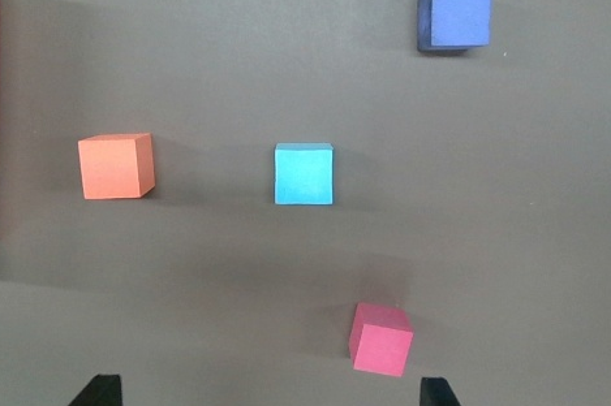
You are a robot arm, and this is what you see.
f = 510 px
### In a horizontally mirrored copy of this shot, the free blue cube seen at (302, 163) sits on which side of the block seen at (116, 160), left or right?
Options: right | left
left

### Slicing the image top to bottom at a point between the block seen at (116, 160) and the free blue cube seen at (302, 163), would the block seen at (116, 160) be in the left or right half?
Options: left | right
left

